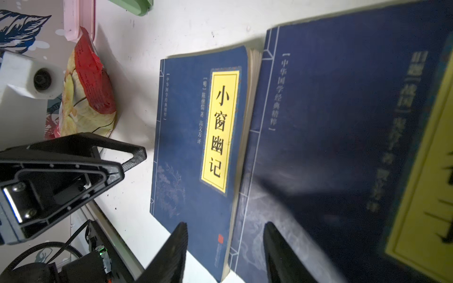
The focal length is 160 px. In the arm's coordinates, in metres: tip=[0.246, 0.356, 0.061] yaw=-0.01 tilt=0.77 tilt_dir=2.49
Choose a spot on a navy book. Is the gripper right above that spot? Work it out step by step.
Navy book: pixel (351, 74)
Spot straight below the gripper: (254, 205)
Error right in the picture ≈ 0.058 m
Error up in the picture ≈ 0.084 m
Picture right, in the arm's axes = (cos(yaw), sin(yaw)) = (cos(-0.01), sin(-0.01)) = (1.000, -0.010)
Picture up, in the arm's axes = (-sin(yaw), cos(yaw)) = (0.010, 1.000)
Move = error right · picture right + error up · picture up = 0.058 · (1.000, -0.010) + 0.084 · (0.010, 1.000) = (0.059, 0.083) m
Target = tip + move = (0.246, 0.356) + (0.059, 0.083) = (0.305, 0.439) m
Length of the move = √(0.059² + 0.083²) = 0.102 m
Lined up (within 0.02 m)? 0.102 ≥ 0.02, so no
